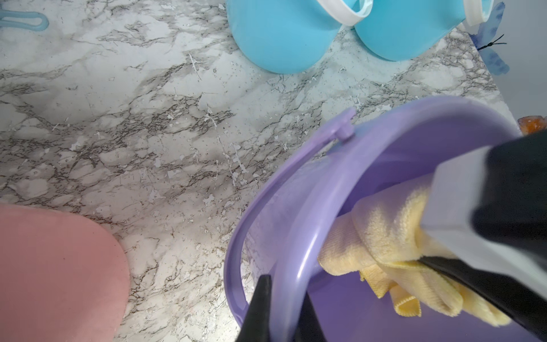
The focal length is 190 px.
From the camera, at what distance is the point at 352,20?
0.627 feet

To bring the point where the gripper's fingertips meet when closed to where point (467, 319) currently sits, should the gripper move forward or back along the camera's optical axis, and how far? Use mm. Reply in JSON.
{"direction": "forward", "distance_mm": 58}

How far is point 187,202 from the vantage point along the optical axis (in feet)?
0.840

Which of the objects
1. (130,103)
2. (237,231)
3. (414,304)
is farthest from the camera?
(130,103)

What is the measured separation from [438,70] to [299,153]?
0.478m

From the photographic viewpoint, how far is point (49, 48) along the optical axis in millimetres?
261

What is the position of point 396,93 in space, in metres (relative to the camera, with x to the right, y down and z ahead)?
(0.224, -0.141, 0.358)

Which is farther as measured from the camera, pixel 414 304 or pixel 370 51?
pixel 370 51

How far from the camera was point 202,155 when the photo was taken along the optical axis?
271 mm

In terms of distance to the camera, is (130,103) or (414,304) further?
(130,103)

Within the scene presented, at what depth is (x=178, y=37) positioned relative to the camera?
0.298 metres

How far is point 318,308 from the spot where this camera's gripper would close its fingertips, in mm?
120

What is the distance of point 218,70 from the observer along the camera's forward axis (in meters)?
0.299

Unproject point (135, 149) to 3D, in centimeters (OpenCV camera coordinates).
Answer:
(-18.8, -3.2, 25.6)

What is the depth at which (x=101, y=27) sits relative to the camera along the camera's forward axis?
11.00 inches

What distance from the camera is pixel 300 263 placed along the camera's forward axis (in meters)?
0.064

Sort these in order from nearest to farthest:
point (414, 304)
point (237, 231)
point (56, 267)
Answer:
point (237, 231), point (414, 304), point (56, 267)

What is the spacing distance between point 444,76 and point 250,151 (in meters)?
0.430

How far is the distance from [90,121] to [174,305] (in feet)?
0.810

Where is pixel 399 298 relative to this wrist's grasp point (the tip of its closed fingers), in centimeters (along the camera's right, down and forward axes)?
(10.5, 4.9, 6.8)

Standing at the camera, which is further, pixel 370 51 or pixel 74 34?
pixel 370 51

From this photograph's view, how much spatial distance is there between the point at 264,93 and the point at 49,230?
311mm

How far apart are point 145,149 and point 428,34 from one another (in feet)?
1.427

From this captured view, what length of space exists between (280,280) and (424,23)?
0.372 m

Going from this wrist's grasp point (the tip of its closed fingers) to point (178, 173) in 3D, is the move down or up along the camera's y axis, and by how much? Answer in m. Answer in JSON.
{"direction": "up", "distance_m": 0.051}

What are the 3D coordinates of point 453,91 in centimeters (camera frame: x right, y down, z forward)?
(36.2, -15.8, 39.0)

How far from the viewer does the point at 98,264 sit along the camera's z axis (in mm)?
218
